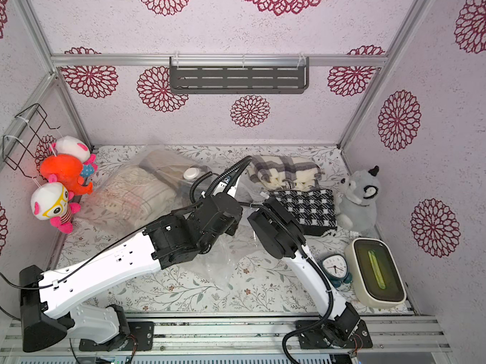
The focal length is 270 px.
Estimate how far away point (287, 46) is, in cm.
93.0
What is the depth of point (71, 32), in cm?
88.3
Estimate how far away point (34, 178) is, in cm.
76.3
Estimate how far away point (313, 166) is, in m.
1.06
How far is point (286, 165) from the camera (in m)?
1.08
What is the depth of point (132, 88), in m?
1.06
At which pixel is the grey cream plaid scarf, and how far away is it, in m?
(293, 173), 1.067 m
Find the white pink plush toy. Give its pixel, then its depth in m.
(67, 145), 0.961 m
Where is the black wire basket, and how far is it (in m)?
(28, 130), 0.806 m
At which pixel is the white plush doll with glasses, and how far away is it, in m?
(49, 201), 0.811 m
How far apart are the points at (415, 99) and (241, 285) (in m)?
0.82
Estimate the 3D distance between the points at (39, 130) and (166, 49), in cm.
49.6
